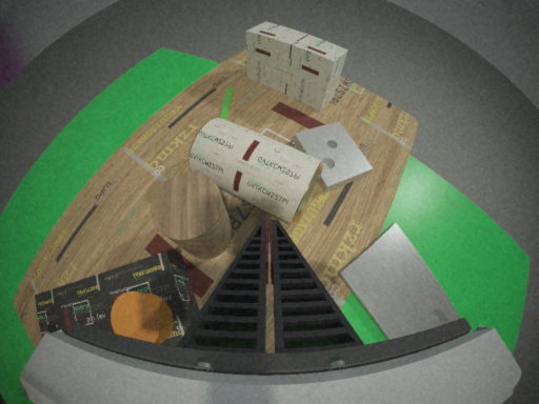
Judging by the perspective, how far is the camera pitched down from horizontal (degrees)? 66 deg
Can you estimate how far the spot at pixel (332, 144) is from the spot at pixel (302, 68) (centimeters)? 10.8 cm
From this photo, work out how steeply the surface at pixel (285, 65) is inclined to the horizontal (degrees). 90 deg
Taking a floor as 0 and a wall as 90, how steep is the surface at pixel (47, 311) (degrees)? 0 deg
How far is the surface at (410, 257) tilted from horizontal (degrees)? 0 deg
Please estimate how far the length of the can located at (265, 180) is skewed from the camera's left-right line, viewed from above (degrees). 28 deg
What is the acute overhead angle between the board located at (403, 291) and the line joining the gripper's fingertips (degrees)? 56 deg
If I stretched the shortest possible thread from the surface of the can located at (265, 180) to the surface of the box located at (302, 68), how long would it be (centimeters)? 11.5 cm
